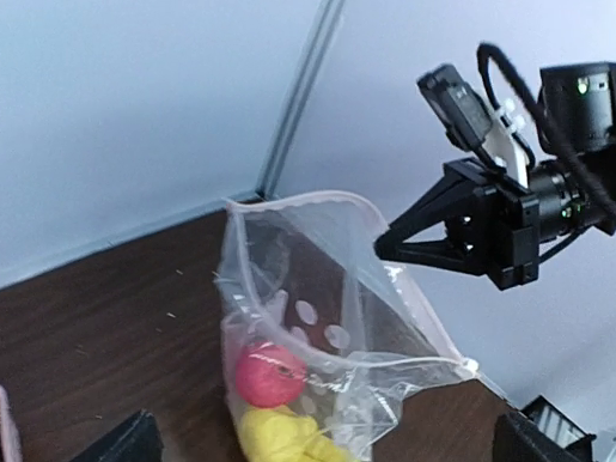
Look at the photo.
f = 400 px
How much deeper does the surface at column 495, row 353 sit in the image than the surface at column 4, row 105? (in inches) Return JSON.
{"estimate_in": 11.5}
How much deeper does the surface at column 596, row 352 sit in the image than the surface at column 278, row 257? (in inches) Return JSON.
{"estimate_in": 9.4}
How much deeper does the surface at column 410, row 31 sit in the image than the surface at column 530, row 8? (in inches) Return JSON.
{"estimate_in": 5.1}
camera to the surface at column 139, row 235 distance pls
(in inches) Return JSON.
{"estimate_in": 25.0}
Judging from the image, how far is the surface at column 4, row 105 from the surface at column 410, row 31? (in inches) Return JSON.
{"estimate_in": 23.6}
